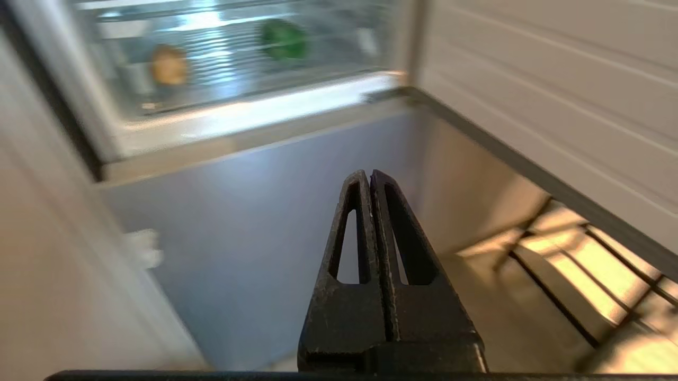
[request] In terms of distance to the camera, which is greater: point (x=651, y=315) or the green bell pepper at (x=284, y=39)?
[reply] Point (x=651, y=315).
[request] How far into the scene is point (x=278, y=50), counting from the camera?
[reply] About 608 mm.
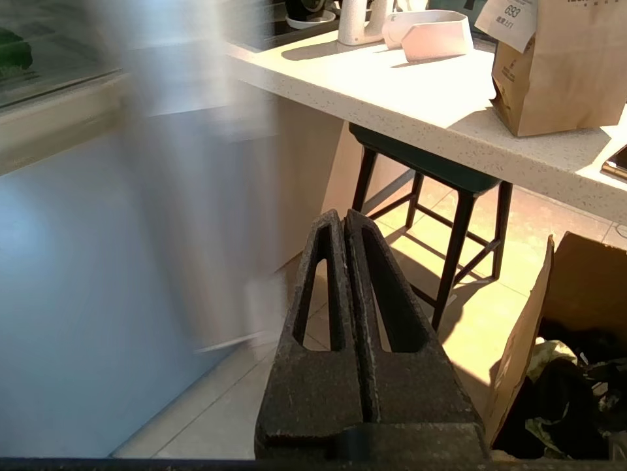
[request] In terms of distance to the camera, which is greater: point (x=598, y=377) or point (x=379, y=211)?
[reply] Point (x=379, y=211).
[request] How far into the scene is point (x=589, y=95), counting from the camera?
[reply] About 485 mm.
